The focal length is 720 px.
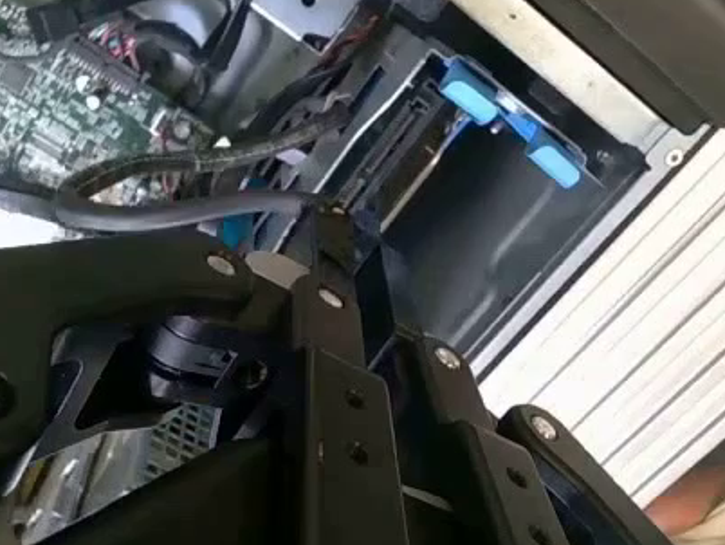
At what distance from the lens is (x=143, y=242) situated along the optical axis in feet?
0.33

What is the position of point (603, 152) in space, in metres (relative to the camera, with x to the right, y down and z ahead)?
(0.070, -0.035, 0.212)

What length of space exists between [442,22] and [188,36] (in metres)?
0.14

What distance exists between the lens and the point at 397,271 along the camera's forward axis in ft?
0.49

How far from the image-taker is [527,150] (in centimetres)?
20.6

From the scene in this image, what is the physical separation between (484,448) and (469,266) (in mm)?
171

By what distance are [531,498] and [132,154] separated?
0.28 m

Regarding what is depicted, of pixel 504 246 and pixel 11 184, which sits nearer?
pixel 11 184

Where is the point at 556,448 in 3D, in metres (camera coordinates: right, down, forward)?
(0.030, 0.028, 0.113)

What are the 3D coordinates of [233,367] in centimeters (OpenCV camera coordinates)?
(-1.9, 1.4, 10.6)

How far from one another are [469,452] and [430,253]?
0.20m

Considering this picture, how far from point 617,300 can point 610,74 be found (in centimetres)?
25.6

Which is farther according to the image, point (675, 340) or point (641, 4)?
point (675, 340)

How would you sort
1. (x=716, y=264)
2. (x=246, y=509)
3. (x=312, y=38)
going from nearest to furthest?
(x=246, y=509) → (x=312, y=38) → (x=716, y=264)

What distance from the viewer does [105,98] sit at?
314 mm

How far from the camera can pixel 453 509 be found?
0.300ft

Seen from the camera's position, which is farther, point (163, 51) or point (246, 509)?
point (163, 51)

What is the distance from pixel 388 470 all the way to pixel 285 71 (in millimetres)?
278

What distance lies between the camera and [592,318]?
42.3cm

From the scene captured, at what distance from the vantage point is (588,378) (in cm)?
44.2

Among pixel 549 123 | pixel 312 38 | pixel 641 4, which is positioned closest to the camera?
pixel 641 4

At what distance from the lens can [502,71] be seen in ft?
0.66

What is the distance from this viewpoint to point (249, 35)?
32.3 cm
